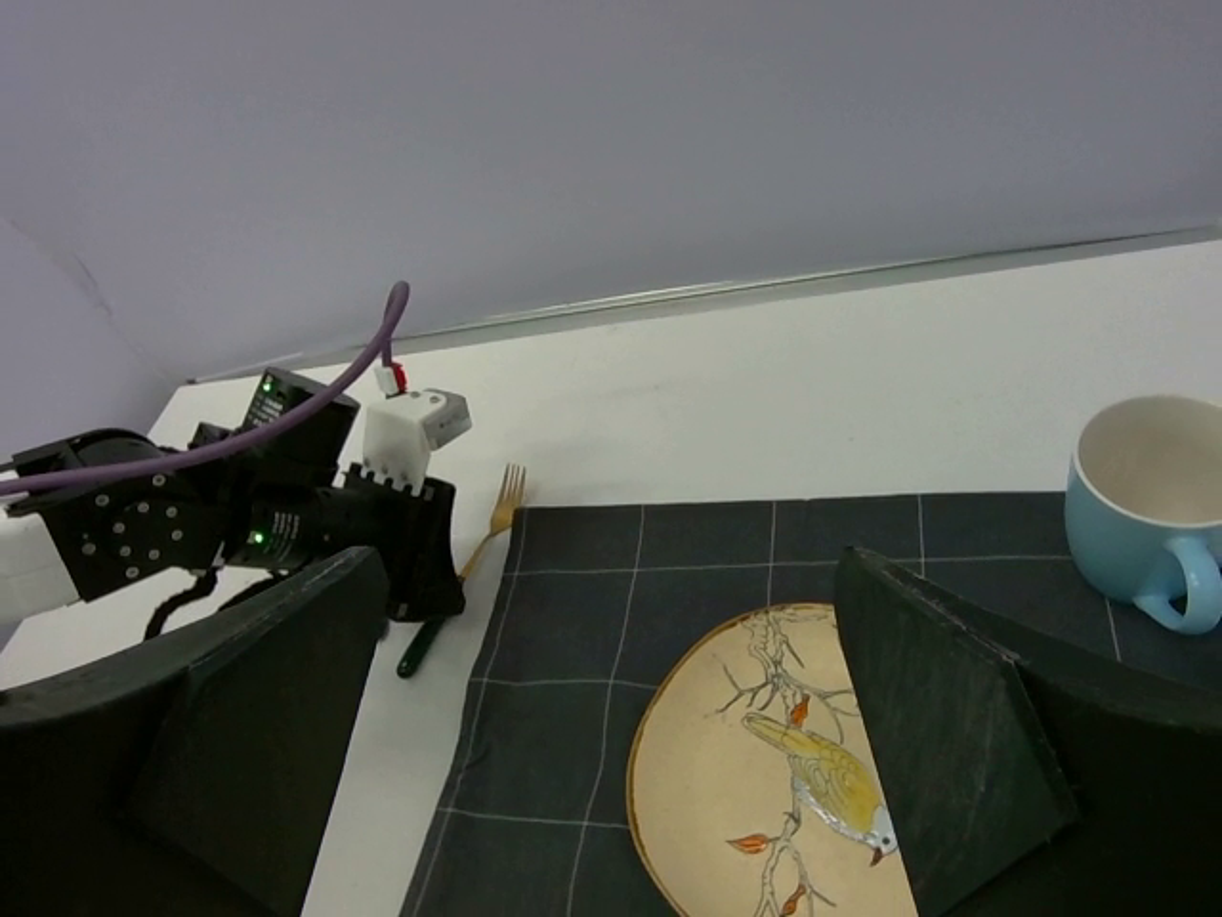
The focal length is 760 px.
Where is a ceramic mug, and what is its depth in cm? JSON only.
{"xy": [1121, 459], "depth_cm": 39.8}
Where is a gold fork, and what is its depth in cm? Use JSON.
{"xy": [510, 497], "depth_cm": 63.3}
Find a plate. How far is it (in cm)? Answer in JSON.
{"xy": [757, 807], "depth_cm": 41.2}
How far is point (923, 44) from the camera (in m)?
0.522
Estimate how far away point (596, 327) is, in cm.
74.1
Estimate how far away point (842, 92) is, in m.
0.559
